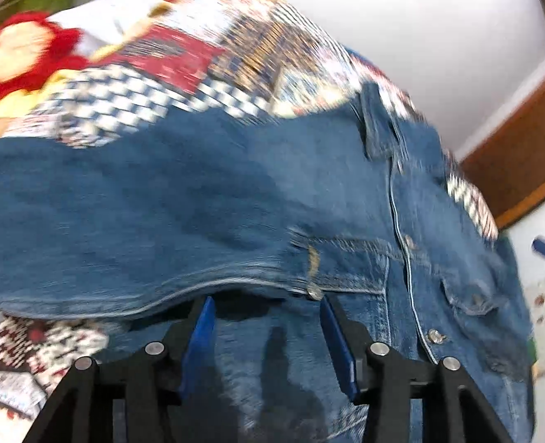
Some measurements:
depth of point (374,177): 25.9 cm
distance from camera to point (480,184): 161.0 cm
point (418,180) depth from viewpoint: 29.5 cm
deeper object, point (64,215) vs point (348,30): point (348,30)
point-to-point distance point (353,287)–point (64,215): 21.1 cm
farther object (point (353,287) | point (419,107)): point (419,107)
